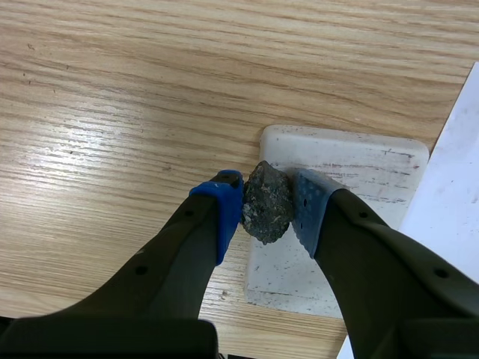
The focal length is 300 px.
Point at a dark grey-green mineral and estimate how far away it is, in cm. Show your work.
Position in the image: (268, 212)
Edges: (248, 232), (286, 175)
Apparent span = √((286 - 248)² + (232 - 175)²) = 69 px
Actual span ≈ 3.1 cm
Distance = focal length × actual span / apparent span = 300 × 3.1 / 69 = 13.5 cm
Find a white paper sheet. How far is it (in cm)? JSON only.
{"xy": [441, 220], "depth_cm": 13.0}
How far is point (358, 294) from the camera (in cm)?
9.6
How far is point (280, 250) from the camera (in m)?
0.134
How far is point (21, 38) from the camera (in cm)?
10.9
